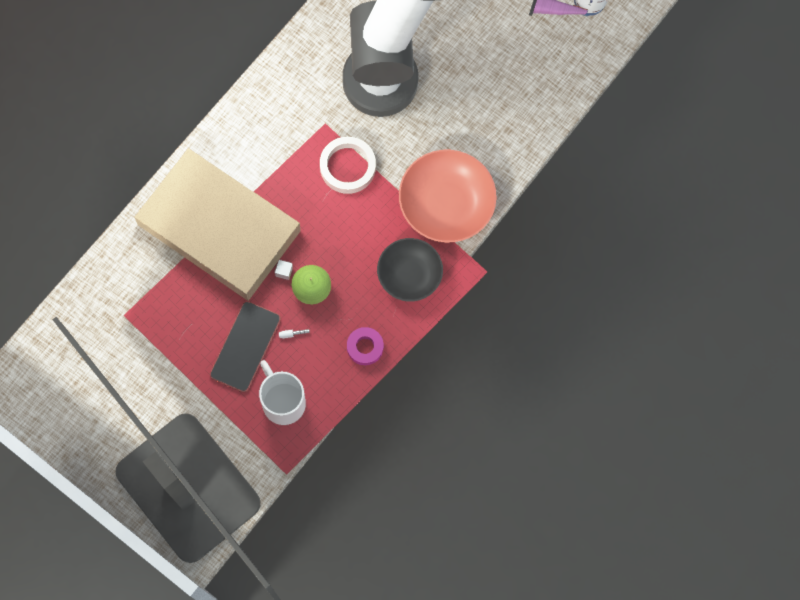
the spot at x=395, y=501 vs the block at x=284, y=270 farther: The spot at x=395, y=501.
depth at the spot at x=402, y=210: 2.72m.
the box at x=218, y=224 distance to camera: 2.70m.
depth at the monitor at x=198, y=469: 2.62m.
